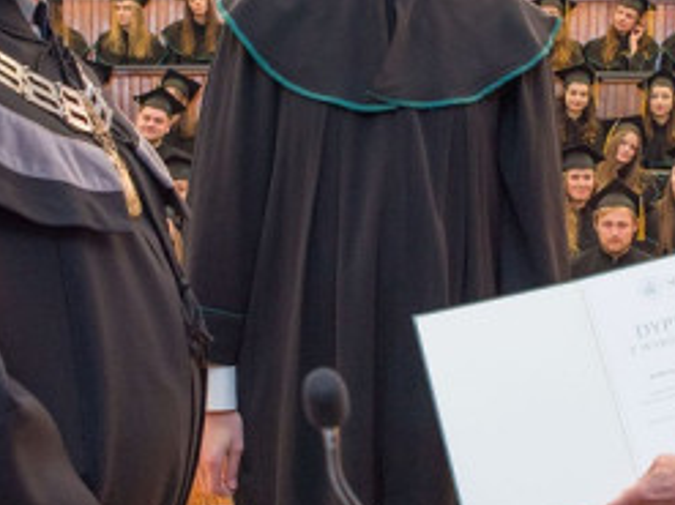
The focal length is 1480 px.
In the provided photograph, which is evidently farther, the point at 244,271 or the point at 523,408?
the point at 244,271

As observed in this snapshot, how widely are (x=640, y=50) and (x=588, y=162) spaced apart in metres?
2.64

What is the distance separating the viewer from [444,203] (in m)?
2.46

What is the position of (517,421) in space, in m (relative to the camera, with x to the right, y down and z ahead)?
(0.23, 0.22, 1.93)

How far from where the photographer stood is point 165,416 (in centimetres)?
192

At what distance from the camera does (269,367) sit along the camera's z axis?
249cm

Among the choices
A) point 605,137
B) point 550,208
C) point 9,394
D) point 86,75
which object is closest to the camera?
point 9,394

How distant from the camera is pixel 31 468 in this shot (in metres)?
1.68

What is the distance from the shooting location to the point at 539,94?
8.25ft

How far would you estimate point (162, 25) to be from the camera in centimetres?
1049

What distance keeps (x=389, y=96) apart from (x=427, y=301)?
0.34m

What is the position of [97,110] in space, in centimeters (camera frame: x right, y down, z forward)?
(-32, -19, 202)

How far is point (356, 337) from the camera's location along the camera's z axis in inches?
95.0

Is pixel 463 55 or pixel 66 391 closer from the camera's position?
pixel 66 391

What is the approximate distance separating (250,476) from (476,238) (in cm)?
55

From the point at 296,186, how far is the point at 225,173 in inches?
4.8

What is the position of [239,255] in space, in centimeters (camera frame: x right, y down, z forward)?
(-16, 0, 250)

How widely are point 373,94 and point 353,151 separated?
10 centimetres

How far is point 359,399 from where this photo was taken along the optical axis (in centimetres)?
242

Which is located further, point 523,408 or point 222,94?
point 222,94

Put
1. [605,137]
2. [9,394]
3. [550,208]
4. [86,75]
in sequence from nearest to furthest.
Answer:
1. [9,394]
2. [86,75]
3. [550,208]
4. [605,137]

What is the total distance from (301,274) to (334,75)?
0.33m

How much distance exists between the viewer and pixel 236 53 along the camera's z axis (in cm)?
250
